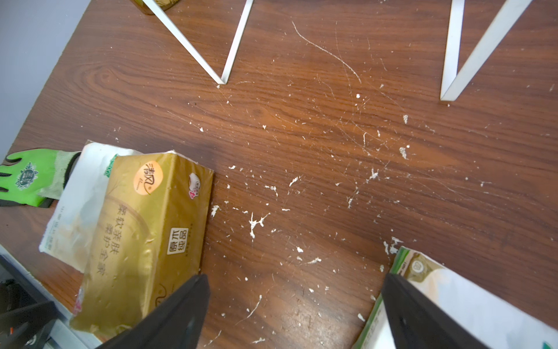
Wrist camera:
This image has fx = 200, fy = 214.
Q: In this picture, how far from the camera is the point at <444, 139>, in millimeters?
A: 206 millimetres.
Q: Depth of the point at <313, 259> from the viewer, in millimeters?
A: 211 millimetres.
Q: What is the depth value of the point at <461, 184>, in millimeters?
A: 192 millimetres.
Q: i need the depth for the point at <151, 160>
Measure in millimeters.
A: 202 millimetres.
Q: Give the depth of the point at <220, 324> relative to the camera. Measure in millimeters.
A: 219 millimetres.
